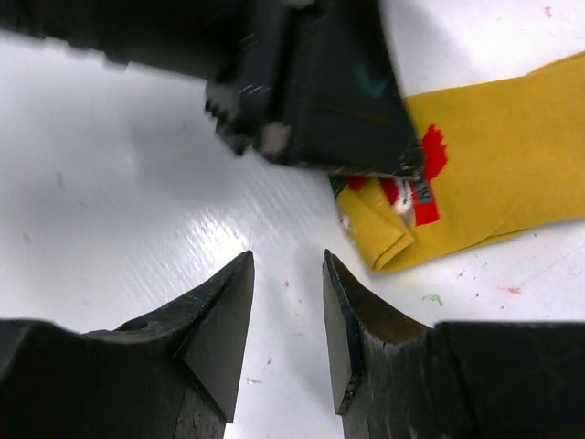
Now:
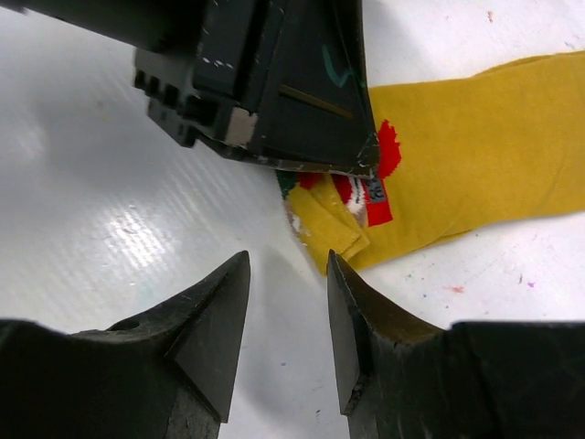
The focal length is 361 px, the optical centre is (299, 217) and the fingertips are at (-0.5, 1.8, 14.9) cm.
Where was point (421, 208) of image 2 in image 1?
[470, 208]
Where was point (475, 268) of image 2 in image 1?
[534, 269]
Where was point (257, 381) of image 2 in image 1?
[312, 369]
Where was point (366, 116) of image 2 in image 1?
[406, 122]
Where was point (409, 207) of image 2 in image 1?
[456, 206]
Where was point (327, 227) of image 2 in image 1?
[373, 225]
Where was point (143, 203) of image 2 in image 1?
[216, 206]
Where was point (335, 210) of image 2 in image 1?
[381, 210]
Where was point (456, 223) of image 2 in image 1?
[507, 222]
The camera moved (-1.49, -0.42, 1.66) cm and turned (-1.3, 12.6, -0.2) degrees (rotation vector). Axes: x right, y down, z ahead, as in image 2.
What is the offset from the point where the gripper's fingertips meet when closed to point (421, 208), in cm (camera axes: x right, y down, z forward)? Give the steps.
In image 1: (470, 208)
Lens distortion: small
Without the rotation = (470, 208) rotated by (1.3, -12.6, 0.2) degrees = (381, 201)
Shift in x = 381 - 421 = -40 px
Pixels from centre = 381 - 299 = 82 px
Depth = (focal length * move right - pixels from centre * move ahead) / shift = (361 * (-1.49) - 82 * 1.66) / (-40) = (-537.89 - 136.12) / (-40) = -674.01 / (-40) = 16.9 cm
Right of the camera = (x - centre x) * depth / focal length = (421 - 299) * 16.9 / 361 = 5.7 cm
Down from the camera = (y - centre y) * depth / focal length = (208 - 217) * 16.9 / 361 = -0.4 cm
Offset = (right, down, depth) - fingertips = (5.7, -0.4, 16.9) - (-0.5, 1.8, 14.9) = (6.2, -2.2, 2.0) cm
If I closed now, would that point be between the fingertips? no
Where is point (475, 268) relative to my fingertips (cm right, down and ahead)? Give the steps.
In image 1: (534, 269)
Lens distortion: small
Without the rotation = (534, 269) rotated by (1.3, -12.6, 0.2) degrees = (433, 256)
Shift in x = 433 - 475 = -42 px
Pixels from centre = 433 - 299 = 134 px
Depth = (focal length * move right - pixels from centre * move ahead) / shift = (361 * (-1.49) - 134 * 1.66) / (-42) = (-537.89 - 222.44) / (-42) = -760.33 / (-42) = 18.1 cm
Right of the camera = (x - centre x) * depth / focal length = (475 - 299) * 18.1 / 361 = 8.8 cm
Down from the camera = (y - centre y) * depth / focal length = (268 - 217) * 18.1 / 361 = 2.6 cm
Offset = (right, down, depth) - fingertips = (8.8, 2.6, 18.1) - (-0.5, 1.8, 14.9) = (9.3, 0.8, 3.2) cm
If I closed now, would that point be between the fingertips? no
